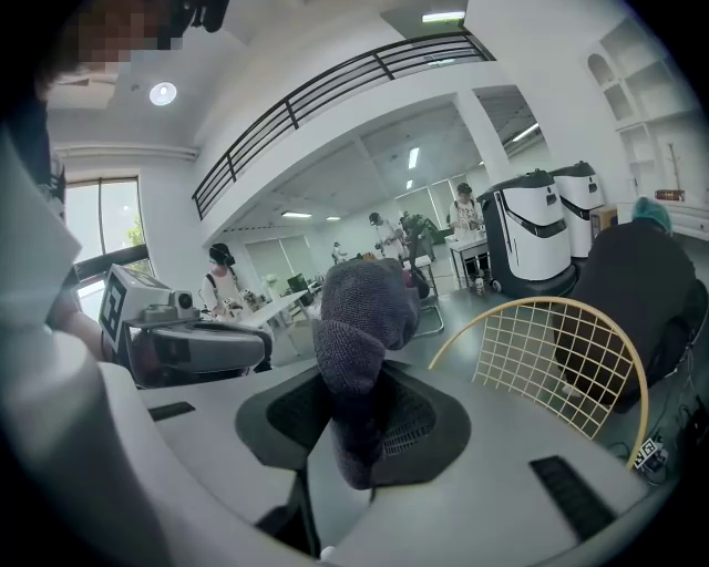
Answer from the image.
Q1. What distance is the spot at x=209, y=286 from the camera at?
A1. Roughly 1.283 metres.

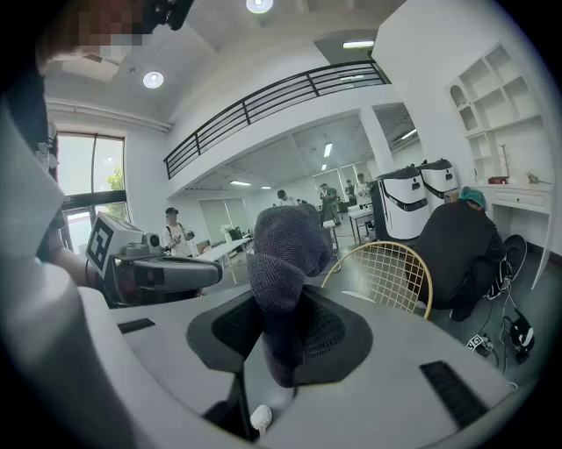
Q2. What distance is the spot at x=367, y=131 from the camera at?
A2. Roughly 1.957 metres.

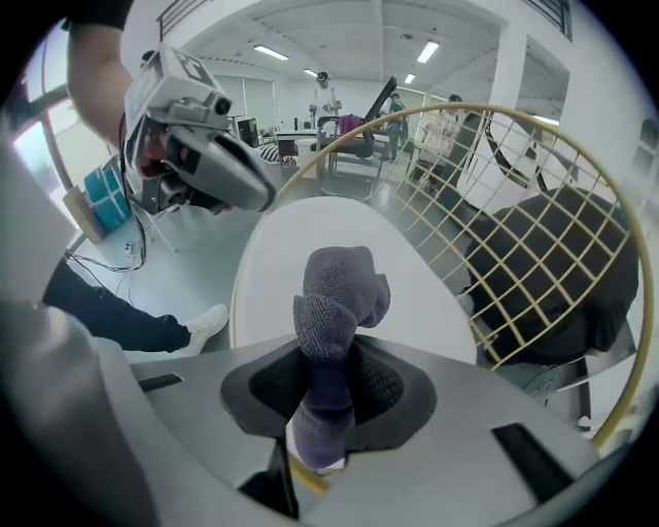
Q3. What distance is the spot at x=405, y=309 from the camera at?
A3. Roughly 0.199 metres.

